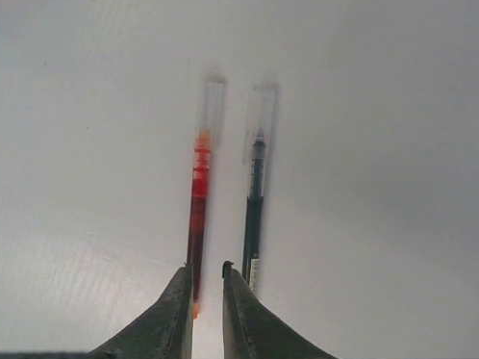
Query: If I wanted my jaws lined up with the black pen at (252, 209), how far would I slide sideways, in cm?
Result: Right by 2.5 centimeters.
Query: In the direction the gripper is pointing, how far off is the red pen at (198, 202), in cm?
Result: 9.0 centimeters.
Query: does the gripper's pointing line pass within 3.4 centimeters of the red pen at (198, 202)
Result: No.
Query: Estimate how much forward motion is left before the fingertips draw even with the black pen at (252, 209). Measure in cm.
Result: 8.5 centimeters.
